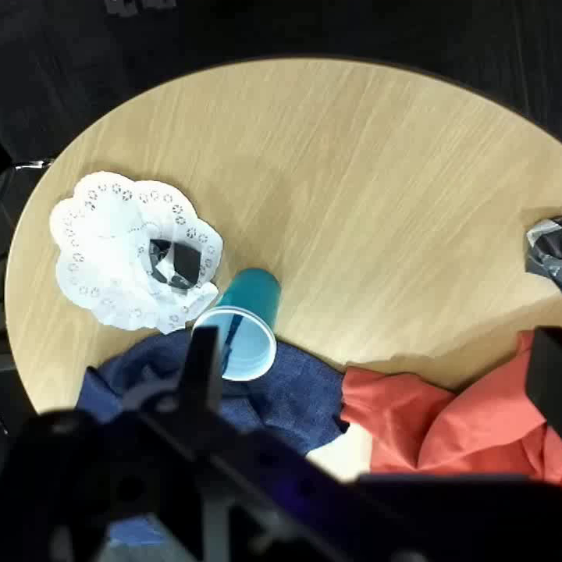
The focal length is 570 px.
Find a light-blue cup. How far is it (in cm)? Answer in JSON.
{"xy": [244, 313], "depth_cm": 61.9}
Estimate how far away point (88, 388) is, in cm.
80.3
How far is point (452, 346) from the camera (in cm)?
72.8
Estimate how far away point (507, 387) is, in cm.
67.3
